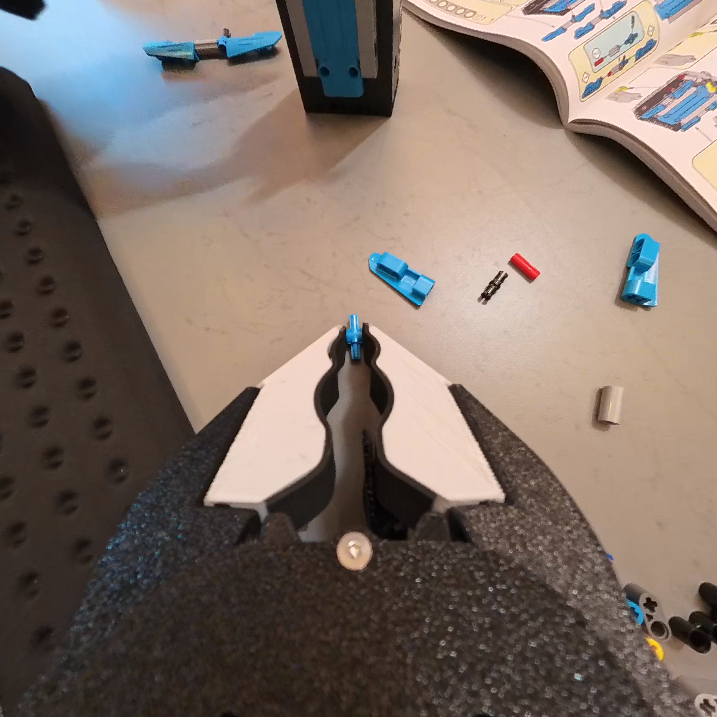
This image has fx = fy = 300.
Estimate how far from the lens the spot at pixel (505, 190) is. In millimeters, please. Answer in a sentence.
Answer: The spot at pixel (505, 190) sits 167 millimeters from the camera.
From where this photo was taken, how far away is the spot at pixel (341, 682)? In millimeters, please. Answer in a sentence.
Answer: The z-distance from the camera to the spot at pixel (341, 682) is 38 millimeters.
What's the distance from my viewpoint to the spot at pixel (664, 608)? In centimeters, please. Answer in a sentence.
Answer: In camera coordinates, the spot at pixel (664, 608) has a depth of 12 centimeters.
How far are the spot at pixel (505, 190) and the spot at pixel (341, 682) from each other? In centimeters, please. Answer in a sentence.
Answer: From the spot at pixel (505, 190) to the spot at pixel (341, 682) it is 20 centimeters.
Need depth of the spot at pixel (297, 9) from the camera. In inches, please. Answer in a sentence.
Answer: The z-distance from the camera to the spot at pixel (297, 9) is 6 inches.
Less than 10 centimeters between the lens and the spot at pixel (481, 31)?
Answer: no
